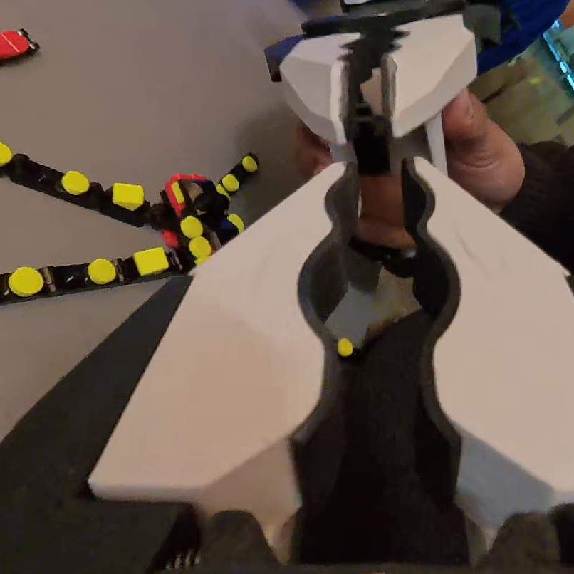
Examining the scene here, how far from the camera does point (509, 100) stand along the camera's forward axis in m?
4.14

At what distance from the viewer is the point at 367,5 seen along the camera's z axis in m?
0.26

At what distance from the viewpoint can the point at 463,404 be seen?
0.239ft

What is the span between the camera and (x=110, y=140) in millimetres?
234

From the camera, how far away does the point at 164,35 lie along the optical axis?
29.1cm

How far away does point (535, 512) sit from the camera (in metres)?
0.06

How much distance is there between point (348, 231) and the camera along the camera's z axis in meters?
0.13

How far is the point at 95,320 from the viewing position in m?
0.19
